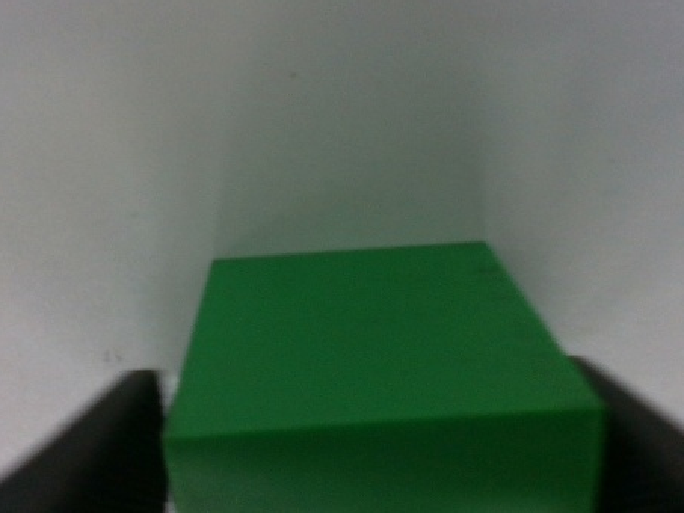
The z-distance from the camera to the green cube at (372, 362) is 9.9 centimeters.
The z-distance from the camera to the spot at (527, 26) is 11.1 centimeters.
The distance of the spot at (393, 385) from the green cube at (372, 362) is about 0.6 centimeters.
The spot at (464, 79) sits 11.3 centimeters from the camera.
In this photo, of the spot at (393, 385) and the spot at (296, 129), the one closer to the camera is the spot at (393, 385).
